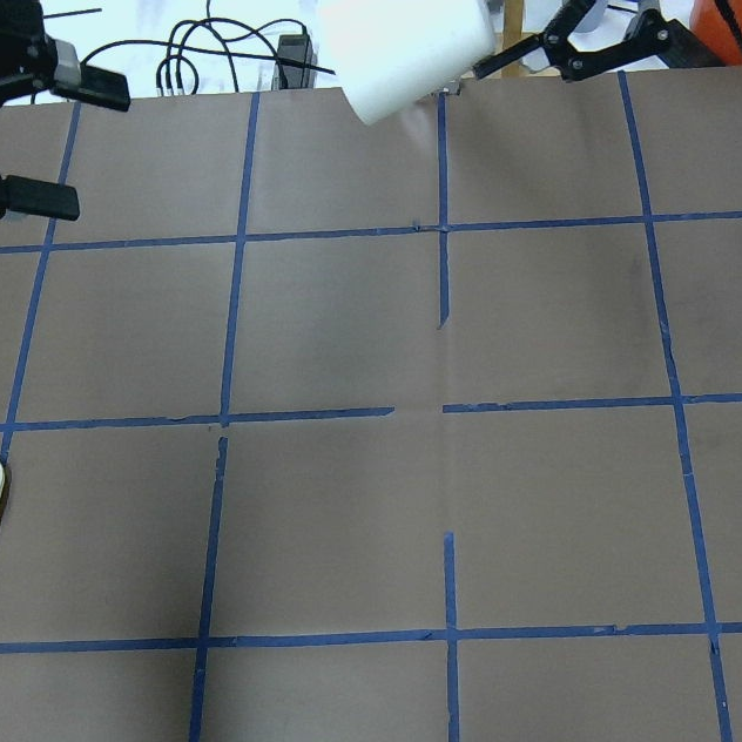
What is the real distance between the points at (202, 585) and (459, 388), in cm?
33.6
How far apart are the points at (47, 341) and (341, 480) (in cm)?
39.1
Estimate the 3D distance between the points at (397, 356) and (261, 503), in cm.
21.8
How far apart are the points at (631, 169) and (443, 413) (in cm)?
39.5
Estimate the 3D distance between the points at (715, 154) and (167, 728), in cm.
88.5
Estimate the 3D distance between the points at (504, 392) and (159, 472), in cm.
37.9
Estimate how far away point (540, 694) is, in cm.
75.9
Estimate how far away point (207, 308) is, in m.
0.952
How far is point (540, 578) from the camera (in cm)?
80.4
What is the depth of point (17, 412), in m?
0.908
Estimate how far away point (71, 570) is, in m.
0.832
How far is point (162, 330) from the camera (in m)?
0.947
